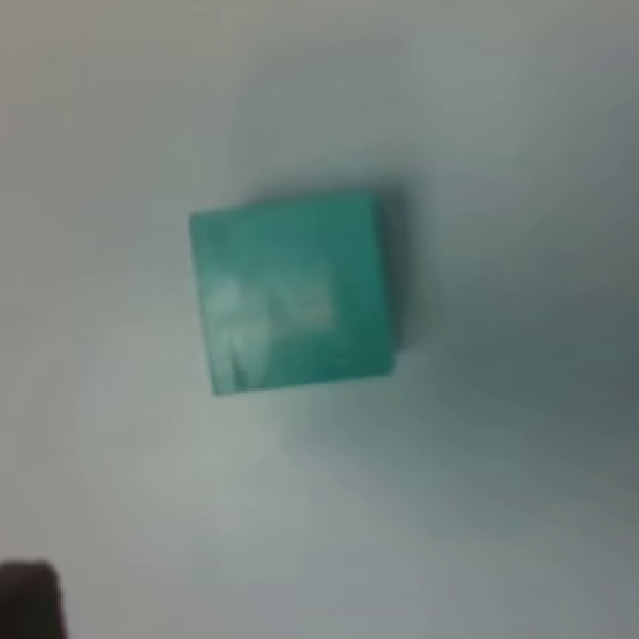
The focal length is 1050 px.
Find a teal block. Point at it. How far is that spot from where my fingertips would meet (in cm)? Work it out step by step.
Where the fingertips would meet: pixel (449, 609), depth ≈ 12.0 cm
Teal block: pixel (295, 294), depth ≈ 22.7 cm
Ahead = object depth − fingertip depth = 22.7 − 12.0 = 10.7 cm
Right of the fingertips ≈ -2.9 cm
Down from the fingertips ≈ -4.0 cm
Distance = √(ahead² + right² + down²) = √(10.7² + (-2.9)² + (-4.0)²) = 11.8 cm
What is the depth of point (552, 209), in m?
0.26
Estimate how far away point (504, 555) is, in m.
0.26
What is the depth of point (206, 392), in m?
0.26
